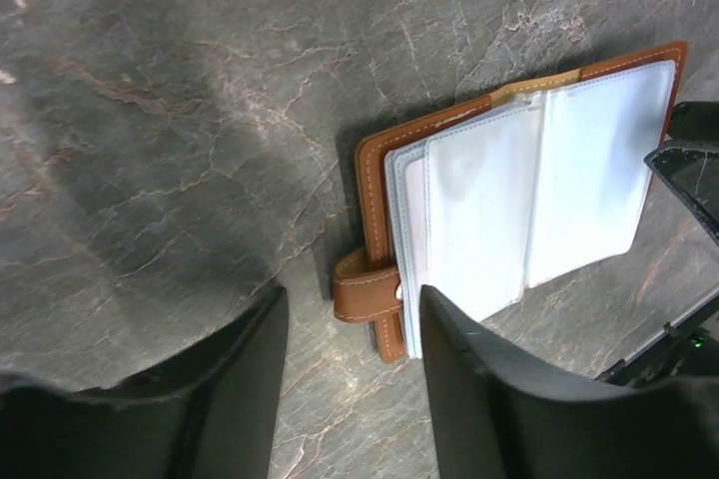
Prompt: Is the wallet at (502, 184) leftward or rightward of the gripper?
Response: The wallet at (502, 184) lies to the gripper's right.

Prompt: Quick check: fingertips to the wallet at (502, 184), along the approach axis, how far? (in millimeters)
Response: Only counting the approach direction, the wallet at (502, 184) is forward of the fingertip plane by 42 millimetres.

